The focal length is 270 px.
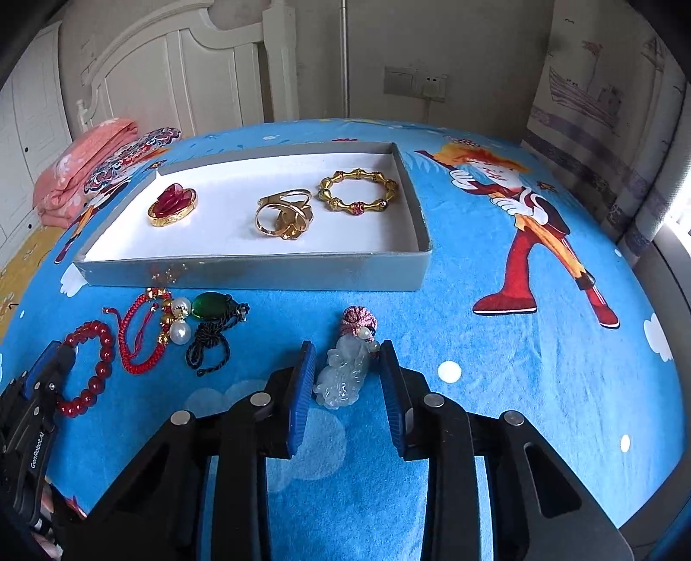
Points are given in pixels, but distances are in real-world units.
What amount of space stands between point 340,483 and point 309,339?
0.075 m

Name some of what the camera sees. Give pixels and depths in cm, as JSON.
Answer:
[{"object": "pale jade pendant", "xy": [340, 375], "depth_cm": 11.4}, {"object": "grey tray", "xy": [268, 271], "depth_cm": 14.3}]

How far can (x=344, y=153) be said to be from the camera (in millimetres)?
251

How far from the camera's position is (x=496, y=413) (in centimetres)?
10.6

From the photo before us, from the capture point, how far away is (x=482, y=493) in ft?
0.270

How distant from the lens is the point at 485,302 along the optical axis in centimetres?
15.1

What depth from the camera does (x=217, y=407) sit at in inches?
4.36

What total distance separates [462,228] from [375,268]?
0.349 ft

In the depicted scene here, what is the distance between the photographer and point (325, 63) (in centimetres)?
57.1

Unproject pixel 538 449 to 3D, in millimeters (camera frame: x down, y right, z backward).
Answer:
(44, 52, -48)

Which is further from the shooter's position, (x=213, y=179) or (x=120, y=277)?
(x=213, y=179)

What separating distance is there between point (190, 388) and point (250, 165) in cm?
22.9

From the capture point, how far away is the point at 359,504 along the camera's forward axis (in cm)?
8.3

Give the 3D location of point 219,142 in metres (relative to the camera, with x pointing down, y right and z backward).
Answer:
(-0.238, -0.214, -0.360)

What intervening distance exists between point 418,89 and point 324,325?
74.4 centimetres

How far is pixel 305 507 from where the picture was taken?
0.082m

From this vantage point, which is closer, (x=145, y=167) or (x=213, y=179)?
(x=213, y=179)
